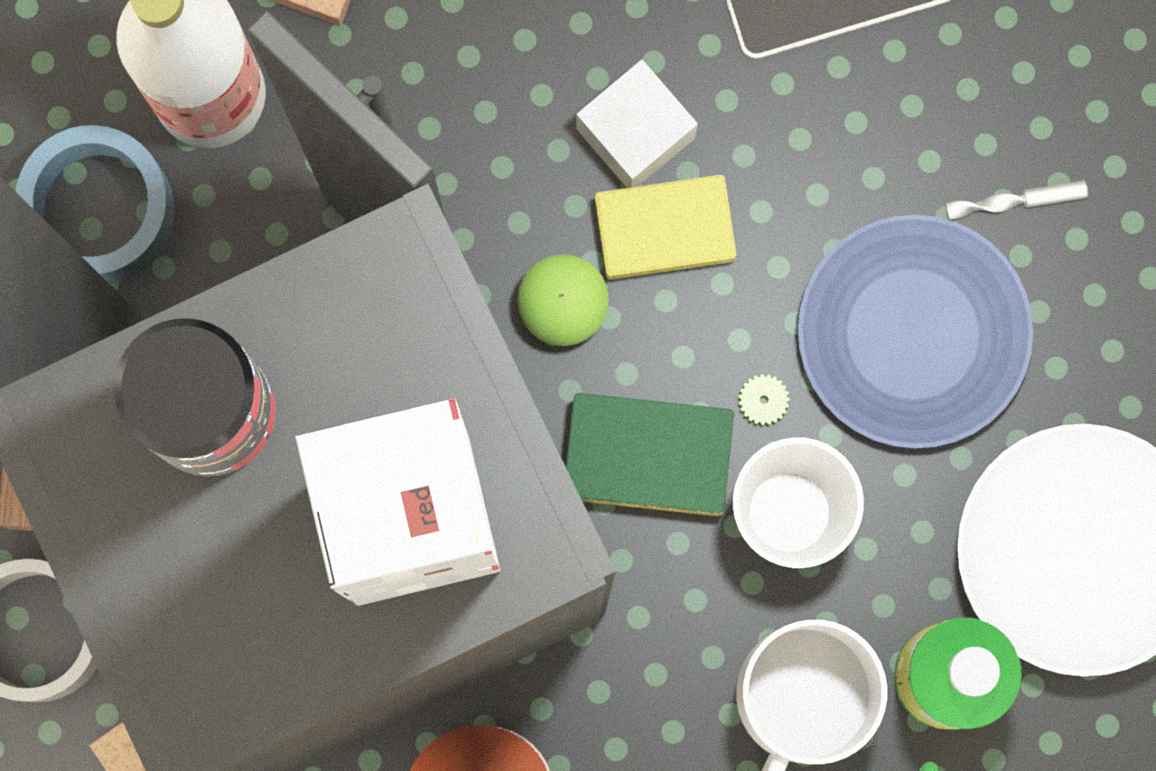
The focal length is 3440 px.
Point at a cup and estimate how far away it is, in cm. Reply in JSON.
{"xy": [797, 502], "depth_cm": 229.4}
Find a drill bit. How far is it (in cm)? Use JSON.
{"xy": [1026, 199], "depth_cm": 230.7}
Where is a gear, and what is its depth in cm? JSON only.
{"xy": [772, 395], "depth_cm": 229.5}
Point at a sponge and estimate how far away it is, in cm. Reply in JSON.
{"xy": [649, 453], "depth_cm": 227.0}
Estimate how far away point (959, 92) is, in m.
2.33
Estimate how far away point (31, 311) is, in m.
1.89
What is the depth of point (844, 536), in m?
2.21
